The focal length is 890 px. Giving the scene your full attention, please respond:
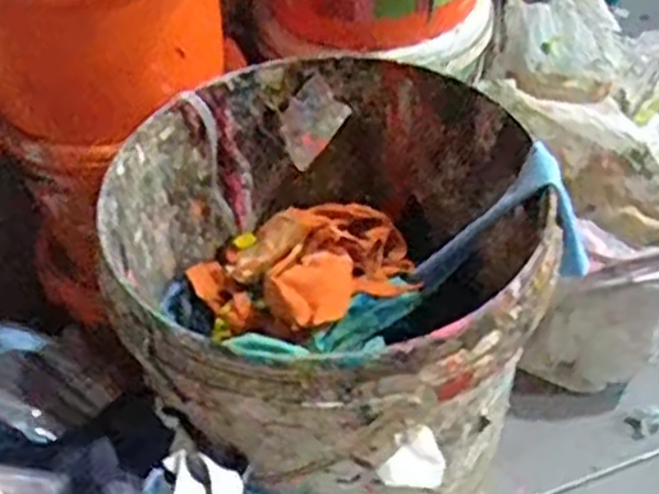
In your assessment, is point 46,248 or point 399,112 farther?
point 46,248

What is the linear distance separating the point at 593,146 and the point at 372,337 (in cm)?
28.5

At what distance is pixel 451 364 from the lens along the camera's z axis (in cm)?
51.6

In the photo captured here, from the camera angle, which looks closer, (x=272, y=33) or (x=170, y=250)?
(x=170, y=250)

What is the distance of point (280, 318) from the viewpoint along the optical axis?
659mm

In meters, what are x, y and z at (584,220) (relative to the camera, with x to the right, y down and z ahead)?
(0.228, -0.024, 0.795)

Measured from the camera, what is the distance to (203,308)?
2.275ft

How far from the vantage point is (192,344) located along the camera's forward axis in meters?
0.513

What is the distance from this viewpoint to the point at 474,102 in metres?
0.662

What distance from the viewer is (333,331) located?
649 mm

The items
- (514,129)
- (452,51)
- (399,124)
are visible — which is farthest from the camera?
(452,51)

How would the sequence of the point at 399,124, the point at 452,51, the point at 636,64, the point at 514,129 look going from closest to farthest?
the point at 514,129 → the point at 399,124 → the point at 452,51 → the point at 636,64

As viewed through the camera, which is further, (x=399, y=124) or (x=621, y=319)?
(x=621, y=319)

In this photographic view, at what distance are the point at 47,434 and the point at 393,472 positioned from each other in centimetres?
24.1

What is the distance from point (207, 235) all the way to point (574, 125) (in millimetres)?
334

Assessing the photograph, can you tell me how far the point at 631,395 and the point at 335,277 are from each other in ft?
1.250

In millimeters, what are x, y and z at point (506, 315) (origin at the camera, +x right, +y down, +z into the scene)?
(106, 42, 531)

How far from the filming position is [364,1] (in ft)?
2.342

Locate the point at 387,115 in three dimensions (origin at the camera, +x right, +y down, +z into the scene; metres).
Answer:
(0.047, -0.105, 0.715)

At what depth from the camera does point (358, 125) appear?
73.4cm

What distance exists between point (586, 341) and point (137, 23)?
512 millimetres

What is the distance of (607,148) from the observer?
780 millimetres

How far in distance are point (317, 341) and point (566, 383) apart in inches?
14.18
